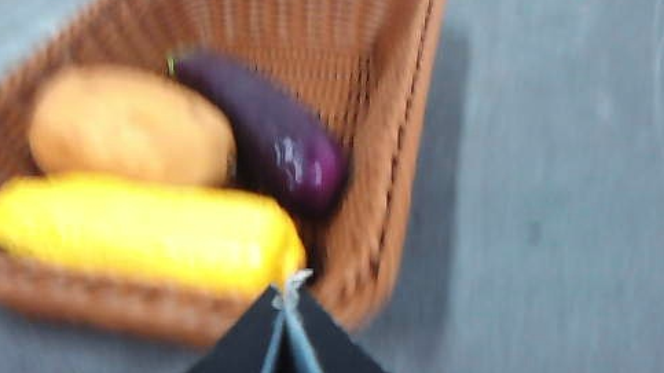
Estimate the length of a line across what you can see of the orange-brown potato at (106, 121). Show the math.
Real span ≈ 8.7 cm
Edges: (29, 115), (232, 132)
Span in the image = √((232 - 29)² + (132 - 115)²) = 204 px
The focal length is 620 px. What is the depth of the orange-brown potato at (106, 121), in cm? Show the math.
Depth = focal length × real span / span in the image = 620 × 8.7 / 204 = 26.4 cm
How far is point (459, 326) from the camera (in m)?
0.247
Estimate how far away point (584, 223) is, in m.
0.287
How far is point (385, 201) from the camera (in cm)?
21.4
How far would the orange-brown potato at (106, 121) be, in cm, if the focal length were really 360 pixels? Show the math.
Depth = focal length × real span / span in the image = 360 × 8.7 / 204 = 15.4 cm
